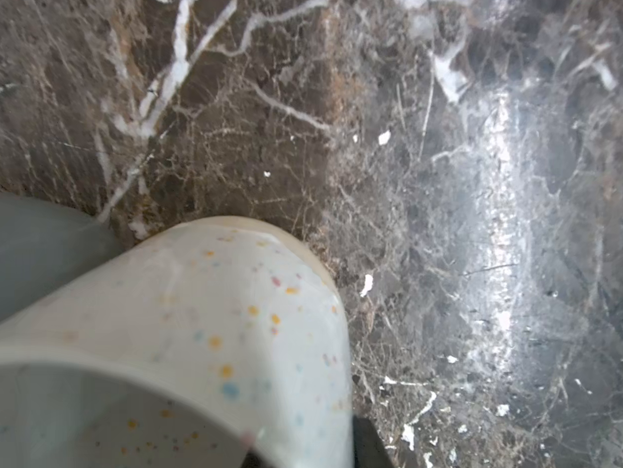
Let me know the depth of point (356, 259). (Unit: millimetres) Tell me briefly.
144 millimeters from the camera.

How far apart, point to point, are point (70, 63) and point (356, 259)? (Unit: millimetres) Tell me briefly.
Around 141 millimeters.

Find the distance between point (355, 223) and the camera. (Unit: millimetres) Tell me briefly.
Roughly 141 millimeters from the viewpoint.

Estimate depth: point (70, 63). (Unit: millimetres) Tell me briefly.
Approximately 142 millimeters.

